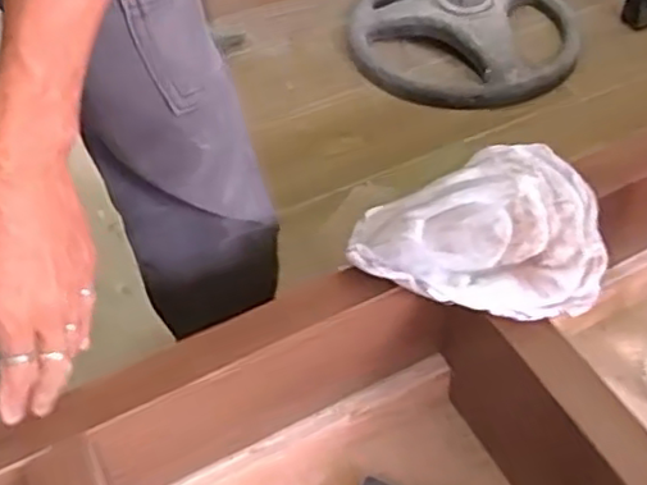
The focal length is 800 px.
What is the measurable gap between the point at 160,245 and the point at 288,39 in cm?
96.4

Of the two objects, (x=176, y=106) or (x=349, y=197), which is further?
(x=349, y=197)

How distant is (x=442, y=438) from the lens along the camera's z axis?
66.1 cm

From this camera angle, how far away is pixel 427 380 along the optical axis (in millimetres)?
665

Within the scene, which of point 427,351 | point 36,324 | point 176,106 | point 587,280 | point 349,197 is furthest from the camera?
point 349,197

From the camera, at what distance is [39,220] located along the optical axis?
1.425 feet

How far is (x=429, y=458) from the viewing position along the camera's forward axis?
2.143 feet

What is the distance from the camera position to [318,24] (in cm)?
150.3

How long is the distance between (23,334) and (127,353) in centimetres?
57.5

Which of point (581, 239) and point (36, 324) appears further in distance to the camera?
point (581, 239)

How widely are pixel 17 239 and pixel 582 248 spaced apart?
39.0 centimetres

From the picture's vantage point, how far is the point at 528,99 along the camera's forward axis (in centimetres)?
131.6

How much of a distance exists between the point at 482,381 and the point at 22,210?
0.388 metres

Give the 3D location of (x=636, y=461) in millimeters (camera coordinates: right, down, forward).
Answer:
(181, 126, 465)

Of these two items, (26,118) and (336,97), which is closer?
(26,118)

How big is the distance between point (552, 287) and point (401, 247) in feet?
0.344

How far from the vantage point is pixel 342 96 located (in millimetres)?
1477

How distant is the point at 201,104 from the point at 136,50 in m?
0.053

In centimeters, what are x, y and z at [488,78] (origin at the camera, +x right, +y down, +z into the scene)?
(28.4, -28.3, 135.8)

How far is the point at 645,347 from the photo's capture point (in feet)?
2.275

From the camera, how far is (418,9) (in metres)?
1.448

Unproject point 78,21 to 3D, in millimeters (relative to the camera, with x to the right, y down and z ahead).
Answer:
(-121, -110, 393)

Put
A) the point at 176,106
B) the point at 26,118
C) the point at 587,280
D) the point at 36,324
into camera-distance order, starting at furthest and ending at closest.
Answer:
1. the point at 587,280
2. the point at 176,106
3. the point at 36,324
4. the point at 26,118
